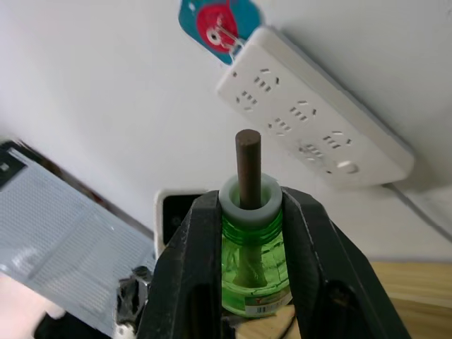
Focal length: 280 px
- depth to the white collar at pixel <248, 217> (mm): 84
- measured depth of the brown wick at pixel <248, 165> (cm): 8.0
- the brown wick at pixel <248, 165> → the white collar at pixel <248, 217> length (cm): 1.6
